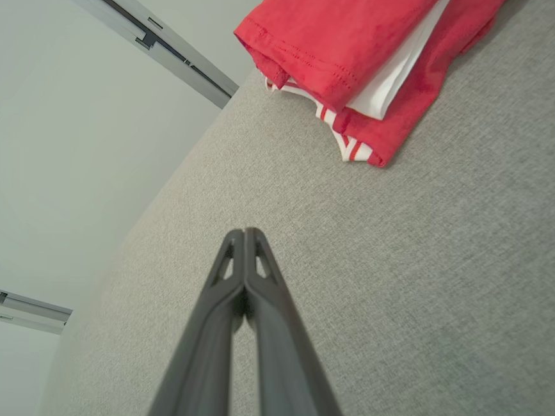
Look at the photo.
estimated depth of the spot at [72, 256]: 99.2 centimeters.
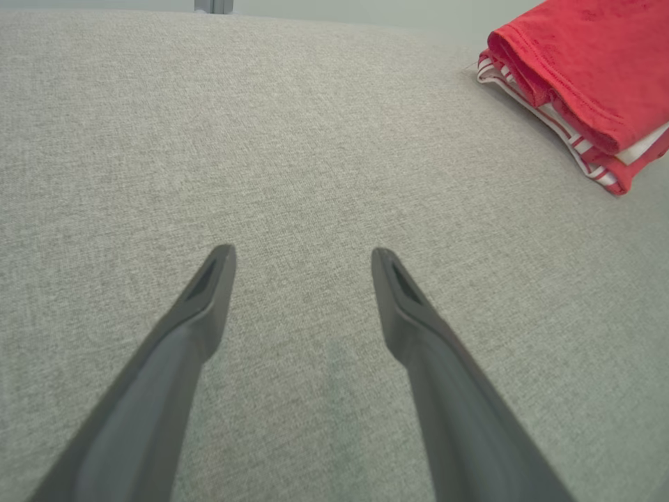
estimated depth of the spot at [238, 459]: 10.7 centimeters.
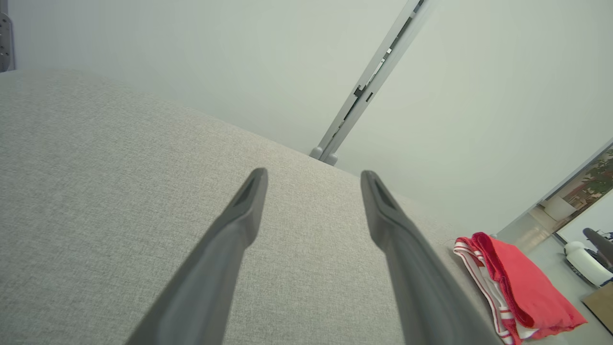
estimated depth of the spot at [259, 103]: 78.8 centimeters.
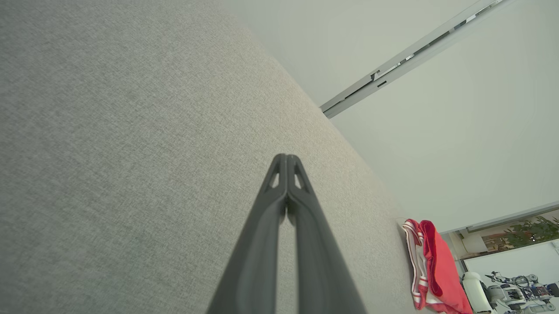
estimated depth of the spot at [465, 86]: 76.2 centimeters.
